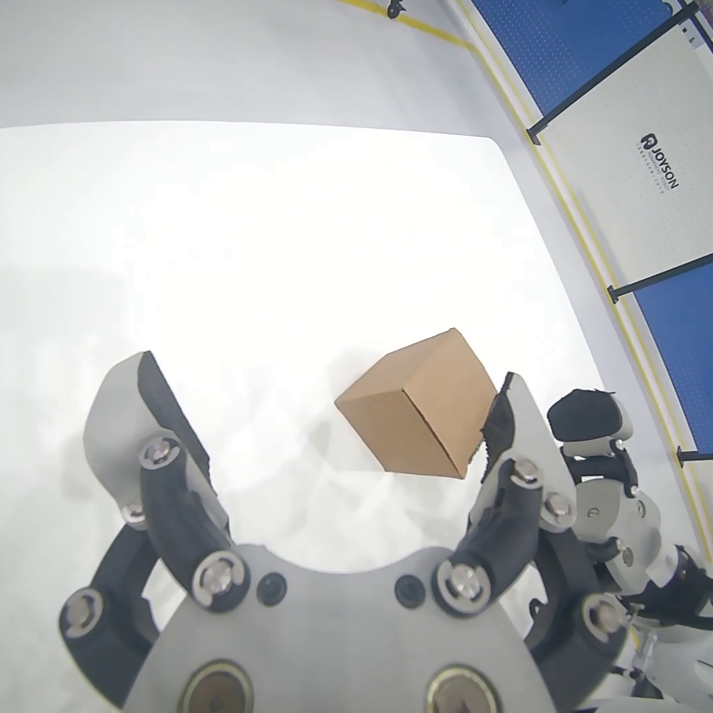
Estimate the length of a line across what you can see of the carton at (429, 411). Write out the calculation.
True size ≈ 11.3 cm
Edges: (374, 455), (485, 369)
Size in the image = √((485 - 374)² + (455 - 369)²) = 140 px
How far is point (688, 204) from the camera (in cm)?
191.6
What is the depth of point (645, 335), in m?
2.38
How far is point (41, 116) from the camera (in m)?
0.74
